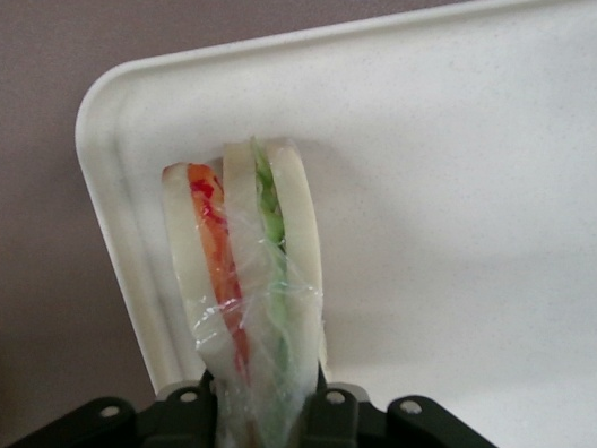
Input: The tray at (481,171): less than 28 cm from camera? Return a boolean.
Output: True
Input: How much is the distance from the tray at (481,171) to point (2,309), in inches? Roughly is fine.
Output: Approximately 9 in
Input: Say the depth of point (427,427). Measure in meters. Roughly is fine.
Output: Approximately 0.10 m
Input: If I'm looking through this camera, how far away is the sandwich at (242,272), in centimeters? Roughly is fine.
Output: Approximately 13 cm
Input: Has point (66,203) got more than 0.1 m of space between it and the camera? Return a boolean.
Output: True
